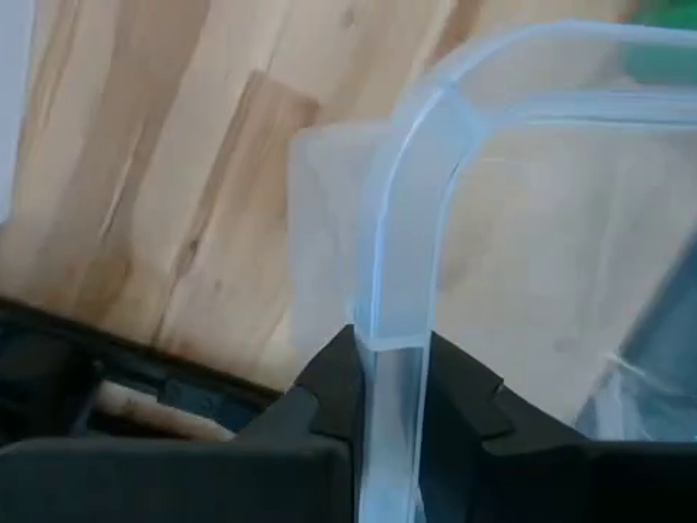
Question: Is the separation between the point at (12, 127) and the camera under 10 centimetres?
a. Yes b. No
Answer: b. No

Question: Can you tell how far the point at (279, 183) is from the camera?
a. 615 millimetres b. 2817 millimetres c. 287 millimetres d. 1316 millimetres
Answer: c. 287 millimetres

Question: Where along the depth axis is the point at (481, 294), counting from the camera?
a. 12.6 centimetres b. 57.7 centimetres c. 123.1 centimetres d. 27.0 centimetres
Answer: d. 27.0 centimetres

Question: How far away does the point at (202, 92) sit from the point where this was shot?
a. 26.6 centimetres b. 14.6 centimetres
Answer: a. 26.6 centimetres

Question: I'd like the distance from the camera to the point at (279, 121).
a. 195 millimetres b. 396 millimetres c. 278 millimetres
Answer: c. 278 millimetres

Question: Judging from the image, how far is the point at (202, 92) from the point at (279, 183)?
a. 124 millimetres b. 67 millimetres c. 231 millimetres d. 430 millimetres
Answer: b. 67 millimetres

